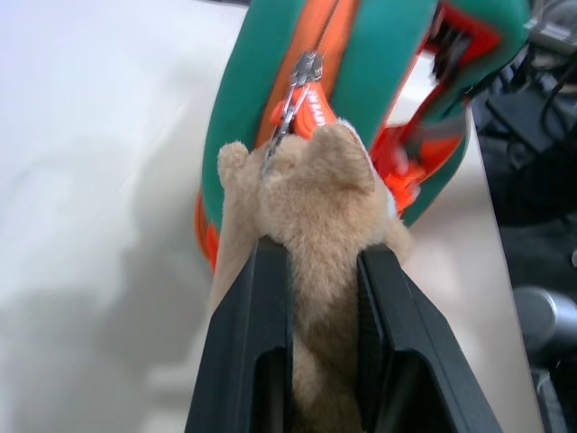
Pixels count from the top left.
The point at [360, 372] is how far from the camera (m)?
0.073 meters
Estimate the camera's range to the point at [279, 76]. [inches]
5.7 inches
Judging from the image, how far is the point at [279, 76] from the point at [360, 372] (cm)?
11.6 centimeters
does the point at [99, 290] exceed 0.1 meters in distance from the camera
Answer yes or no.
Yes
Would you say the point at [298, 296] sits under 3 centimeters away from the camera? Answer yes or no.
No
